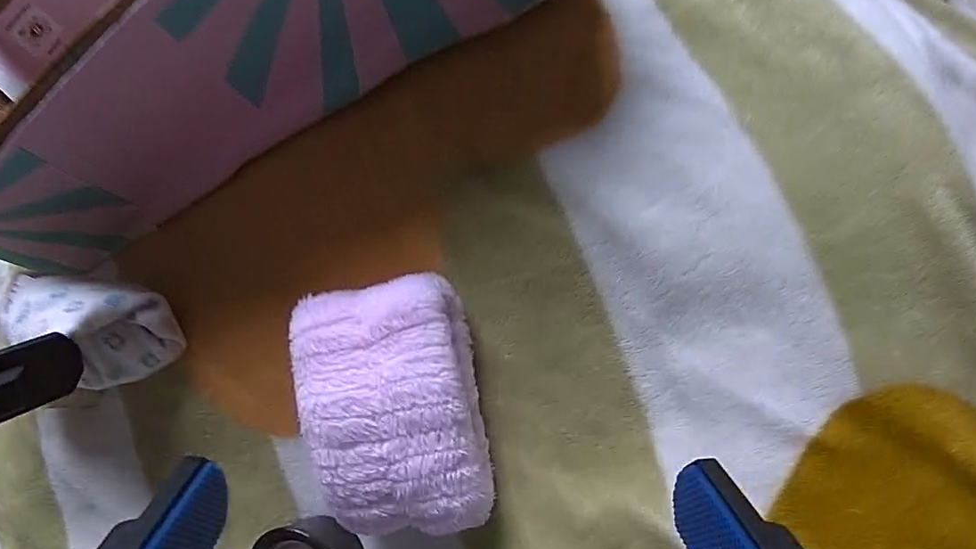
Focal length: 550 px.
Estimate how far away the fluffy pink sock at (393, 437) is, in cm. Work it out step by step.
True size ≈ 7.4 cm
Edge pixels: (368, 288), (409, 525)
Size in pixels = √((409 - 368)² + (525 - 288)²) = 241 px
Depth = focal length · true size / size in pixels = 550 · 7.4 / 241 = 16.9 cm
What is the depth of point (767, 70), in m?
0.150
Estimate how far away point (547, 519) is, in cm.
16.6
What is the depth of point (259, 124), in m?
0.207
